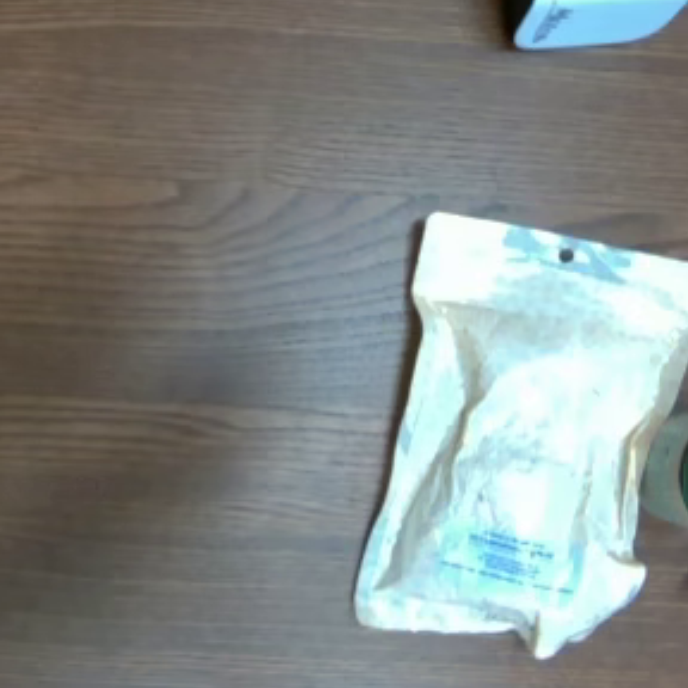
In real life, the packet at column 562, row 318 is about 217 millimeters long.
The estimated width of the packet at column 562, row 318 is 130 millimeters.
